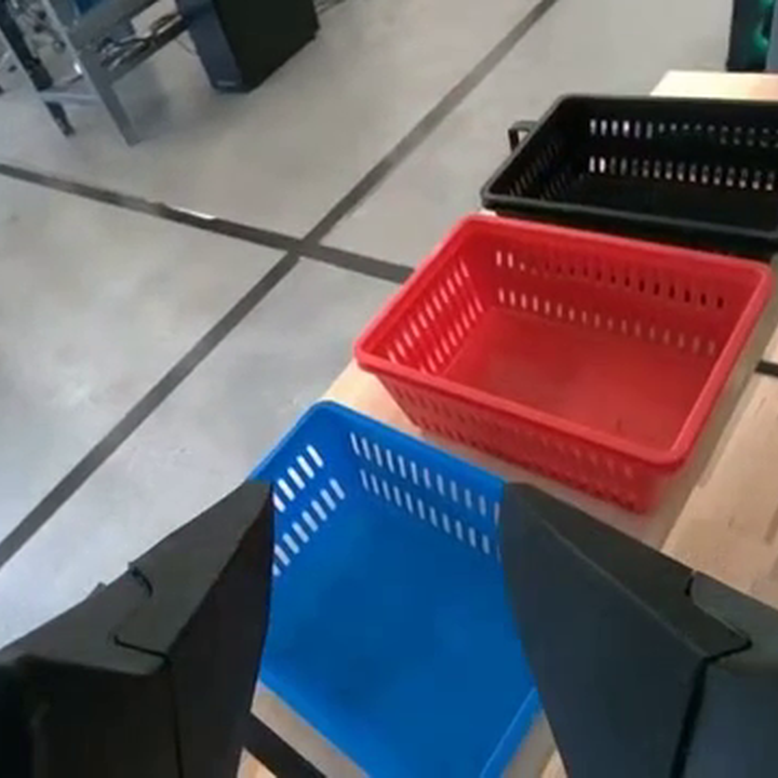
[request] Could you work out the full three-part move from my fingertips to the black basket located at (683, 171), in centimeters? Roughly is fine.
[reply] right by 20 centimetres, up by 4 centimetres, forward by 36 centimetres
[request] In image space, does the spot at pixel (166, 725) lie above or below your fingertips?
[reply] below
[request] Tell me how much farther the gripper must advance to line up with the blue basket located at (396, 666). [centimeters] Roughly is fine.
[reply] 14 centimetres
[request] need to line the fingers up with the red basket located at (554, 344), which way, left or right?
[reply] right
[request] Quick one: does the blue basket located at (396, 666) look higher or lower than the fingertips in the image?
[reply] lower
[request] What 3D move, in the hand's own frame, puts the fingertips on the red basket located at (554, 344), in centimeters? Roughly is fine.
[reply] right by 11 centimetres, down by 5 centimetres, forward by 27 centimetres
